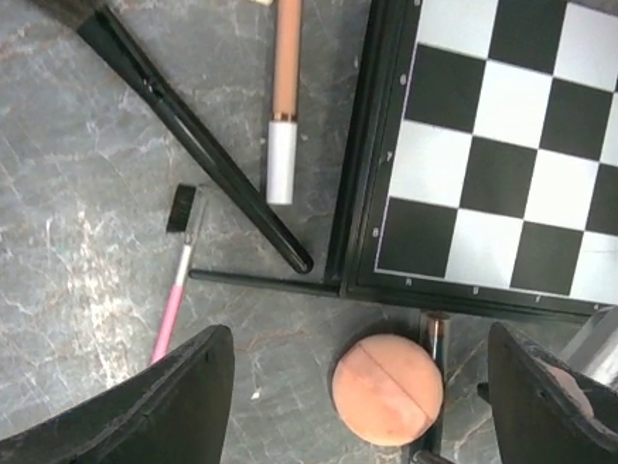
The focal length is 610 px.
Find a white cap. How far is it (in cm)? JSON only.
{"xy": [283, 129], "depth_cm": 29.2}
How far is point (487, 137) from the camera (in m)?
0.293
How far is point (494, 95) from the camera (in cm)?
29.0
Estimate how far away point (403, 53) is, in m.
0.277
